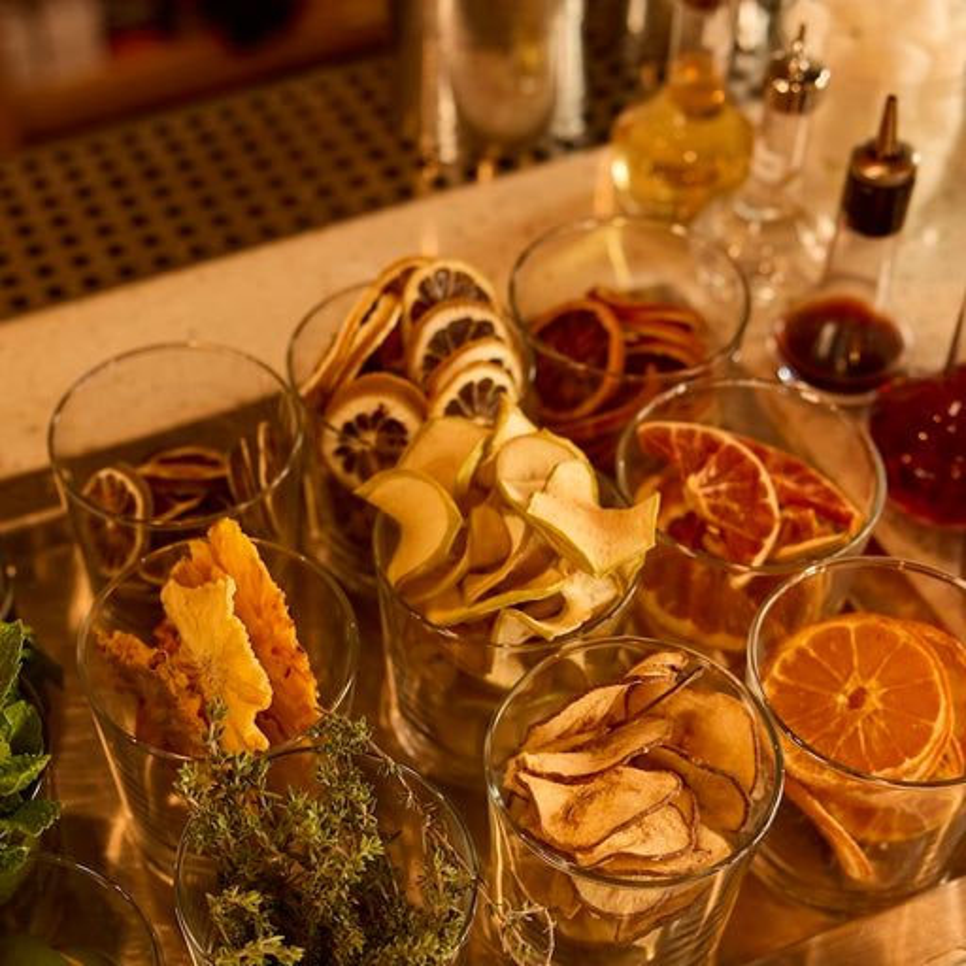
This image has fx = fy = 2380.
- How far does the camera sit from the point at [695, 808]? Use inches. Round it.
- 28 in.
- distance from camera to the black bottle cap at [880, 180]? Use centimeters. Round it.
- 88 cm or so.
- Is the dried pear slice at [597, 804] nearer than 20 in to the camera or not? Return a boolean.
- false
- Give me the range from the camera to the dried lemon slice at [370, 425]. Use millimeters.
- It's about 824 mm away.
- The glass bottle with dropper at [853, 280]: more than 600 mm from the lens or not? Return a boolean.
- true
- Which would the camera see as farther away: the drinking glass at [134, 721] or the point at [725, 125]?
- The point at [725, 125] is more distant.
